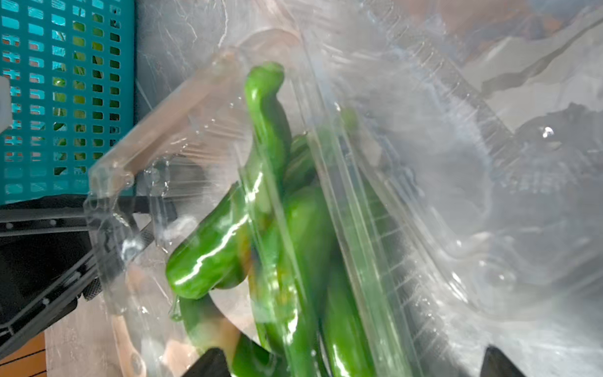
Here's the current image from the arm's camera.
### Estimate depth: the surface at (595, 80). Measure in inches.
3.7 in

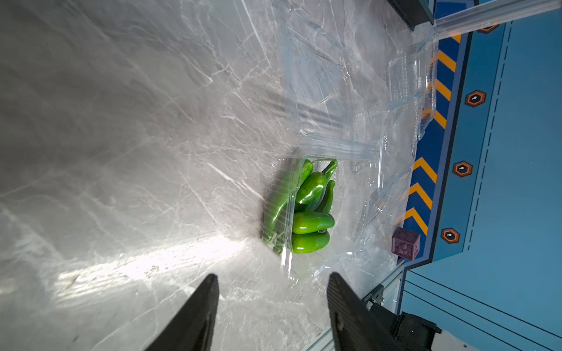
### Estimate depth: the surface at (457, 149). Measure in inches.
24.1 in

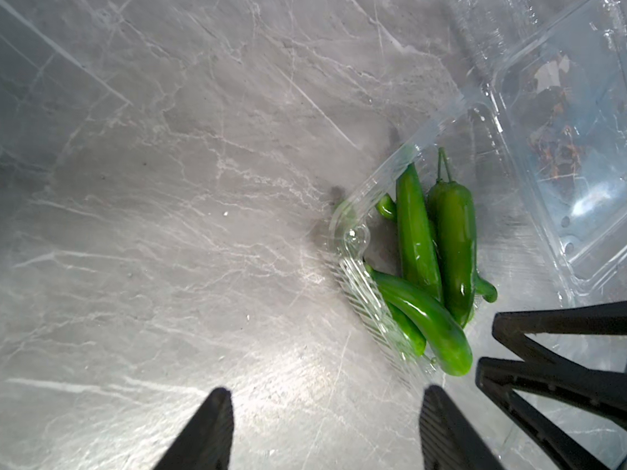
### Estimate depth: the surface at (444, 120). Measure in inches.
10.4 in

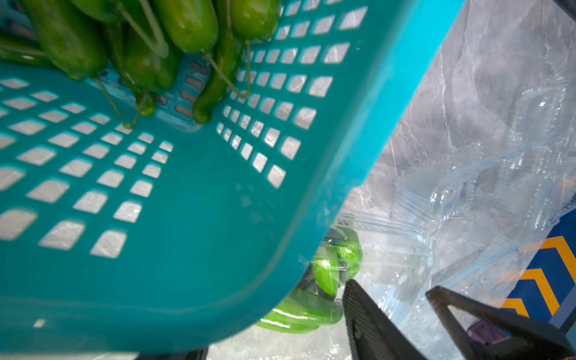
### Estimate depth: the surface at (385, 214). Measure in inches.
9.1 in

